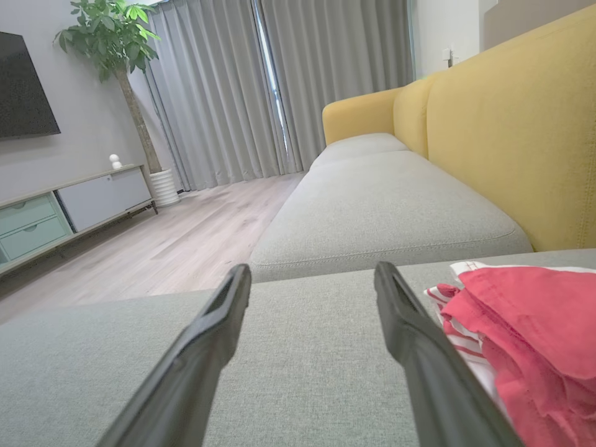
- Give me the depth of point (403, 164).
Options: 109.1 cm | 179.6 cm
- 109.1 cm
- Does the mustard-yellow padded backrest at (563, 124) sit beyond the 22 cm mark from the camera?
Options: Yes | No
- Yes
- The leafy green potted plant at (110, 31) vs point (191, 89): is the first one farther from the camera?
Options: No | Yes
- No
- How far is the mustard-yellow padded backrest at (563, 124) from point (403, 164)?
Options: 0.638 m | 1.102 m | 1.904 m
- 0.638 m
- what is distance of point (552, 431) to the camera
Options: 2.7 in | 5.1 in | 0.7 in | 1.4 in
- 5.1 in
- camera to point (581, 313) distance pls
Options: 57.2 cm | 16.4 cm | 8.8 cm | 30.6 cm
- 16.4 cm
